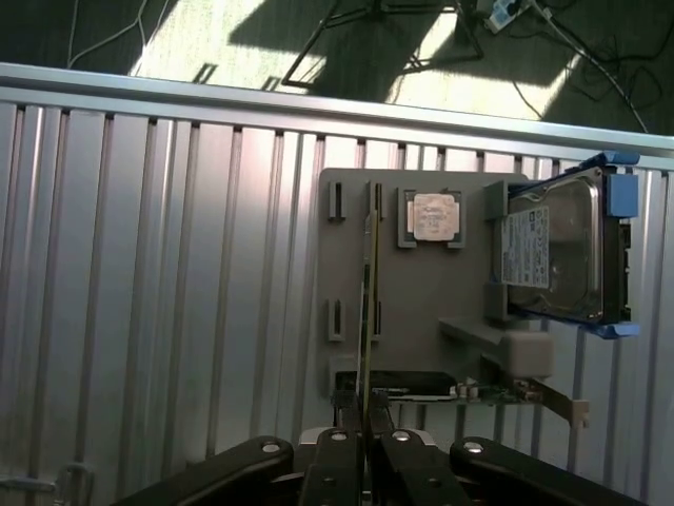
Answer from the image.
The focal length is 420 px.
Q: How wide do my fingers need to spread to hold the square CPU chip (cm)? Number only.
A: 4.5
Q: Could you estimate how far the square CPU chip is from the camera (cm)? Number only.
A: 38.6
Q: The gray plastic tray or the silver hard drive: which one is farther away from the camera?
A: gray plastic tray
